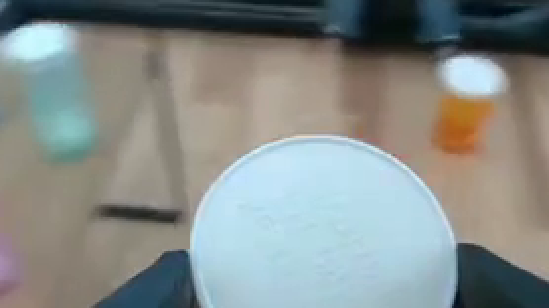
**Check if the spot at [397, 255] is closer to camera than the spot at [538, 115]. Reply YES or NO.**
YES

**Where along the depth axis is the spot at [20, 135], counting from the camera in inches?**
12.3 in

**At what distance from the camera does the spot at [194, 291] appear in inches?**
3.8 in

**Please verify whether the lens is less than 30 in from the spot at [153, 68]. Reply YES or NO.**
YES

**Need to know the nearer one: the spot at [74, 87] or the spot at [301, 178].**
the spot at [301, 178]

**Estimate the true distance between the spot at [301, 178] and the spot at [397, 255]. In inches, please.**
0.8 in

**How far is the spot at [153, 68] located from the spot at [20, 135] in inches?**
3.2 in

